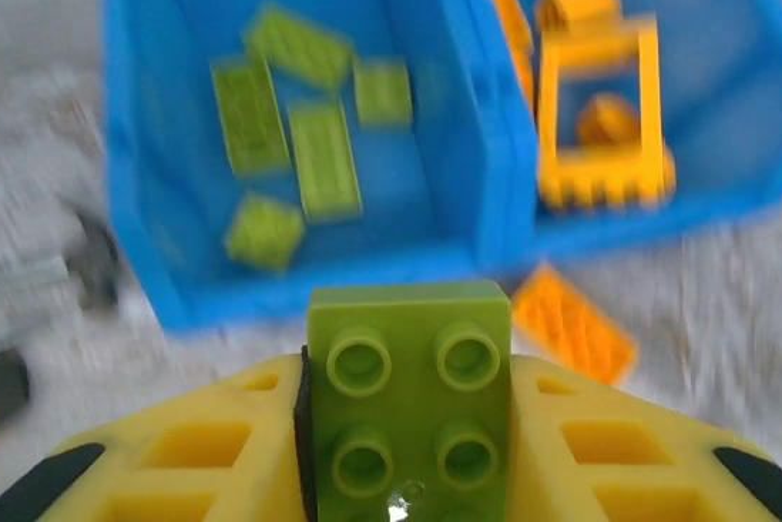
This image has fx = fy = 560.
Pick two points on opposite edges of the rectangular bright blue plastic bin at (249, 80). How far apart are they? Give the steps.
Actual size ≈ 14.9 cm
Edge pixels: (107, 85), (483, 74)
Size in pixels = sqrt((483 - 107)^2 + (85 - 74)^2) = 376 px
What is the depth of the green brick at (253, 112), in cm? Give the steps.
Actual size ≈ 3.2 cm
Edge pixels: (221, 119), (278, 108)
Size in pixels = sqrt((278 - 221)^2 + (119 - 108)^2) = 58 px
Distance from the camera = focal length * actual size / size in pixels = 560 * 3.2 / 58 = 30.9 cm
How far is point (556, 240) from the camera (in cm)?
26.7
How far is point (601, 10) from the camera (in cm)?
34.3
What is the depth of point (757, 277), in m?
0.328
